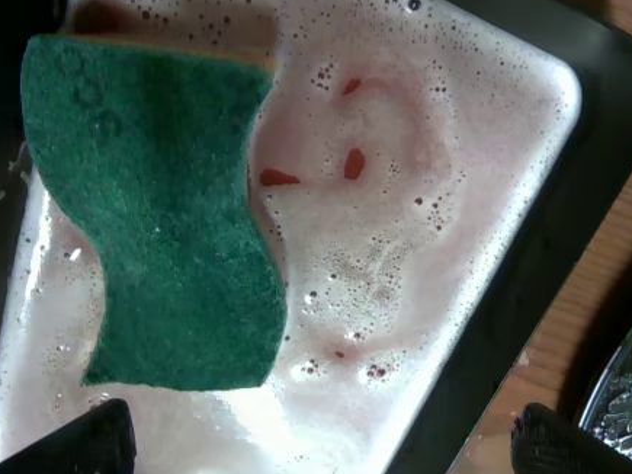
The sponge gets reached by a sideways scan starting at the image centre if the scan goes which way, left or right?
=> left
Quick one, camera's view: which side of the sponge is farther from the gripper, left or right?
=> left
